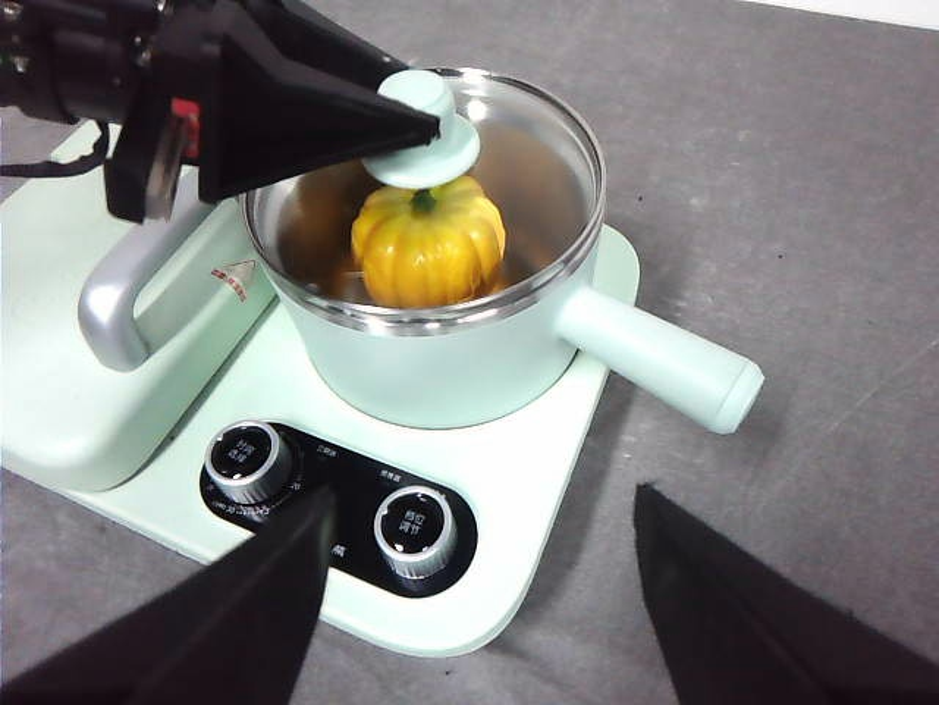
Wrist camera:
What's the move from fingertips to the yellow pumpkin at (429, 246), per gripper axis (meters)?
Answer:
left 0.026; up 0.002; forward 0.218
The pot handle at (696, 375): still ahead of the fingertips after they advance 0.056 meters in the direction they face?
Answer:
Yes.
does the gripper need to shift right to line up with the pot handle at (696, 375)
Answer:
Yes.
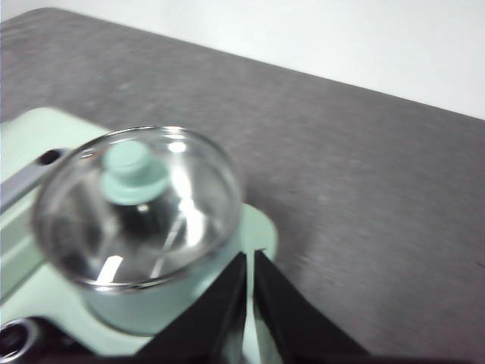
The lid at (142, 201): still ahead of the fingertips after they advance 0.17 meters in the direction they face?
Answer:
No.
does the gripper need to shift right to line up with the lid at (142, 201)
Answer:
No.
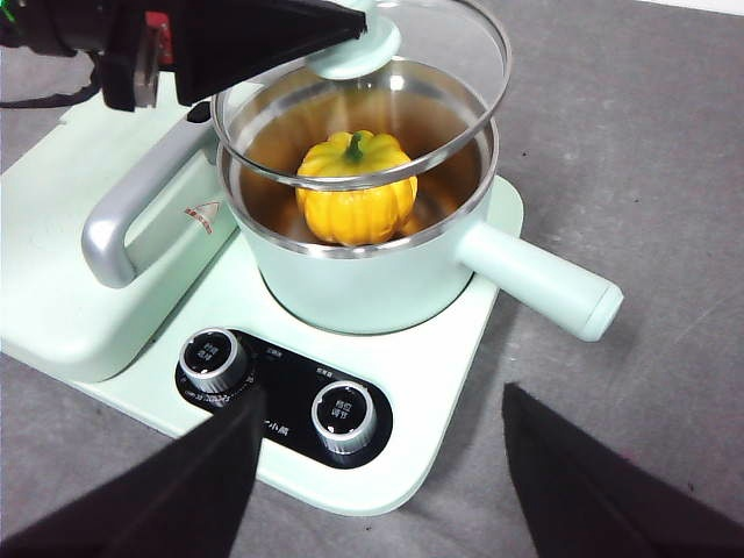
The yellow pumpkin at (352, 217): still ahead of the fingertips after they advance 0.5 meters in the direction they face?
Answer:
No.
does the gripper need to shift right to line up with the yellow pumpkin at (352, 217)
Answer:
No.
